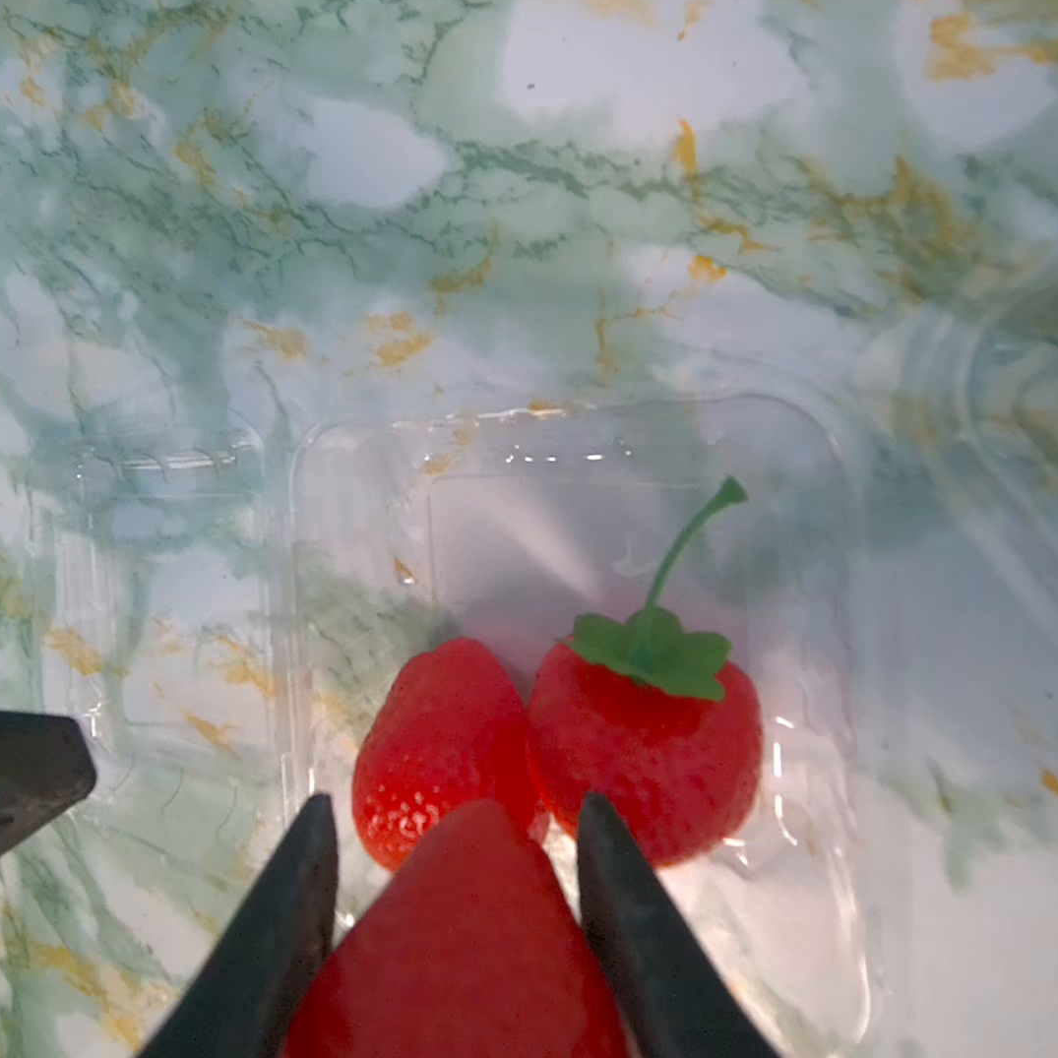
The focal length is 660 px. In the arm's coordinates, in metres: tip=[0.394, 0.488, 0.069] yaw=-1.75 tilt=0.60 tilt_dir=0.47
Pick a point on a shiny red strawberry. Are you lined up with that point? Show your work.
Shiny red strawberry: at (463, 953)
Where the gripper would land if lowered vertically: (440, 832)
Error right in the picture ≈ 0.011 m
Error up in the picture ≈ 0.001 m
Picture right, in the arm's axes = (cos(yaw), sin(yaw)) = (cos(-1.75), sin(-1.75)) = (-0.178, -0.984)
Picture up, in the arm's axes = (-sin(yaw), cos(yaw)) = (0.984, -0.178)
Move = error right * picture right + error up * picture up = 0.011 * (-0.178, -0.984) + 0.001 * (0.984, -0.178) = (-0.001, -0.011) m
New position = tip + move = (0.394, 0.488) + (-0.001, -0.011) = (0.393, 0.477) m
Distance to move = sqrt((-0.001)^2 + (-0.011)^2) = 0.011 m
Lined up (within 0.02 m)? 0.011 < 0.02, so yes
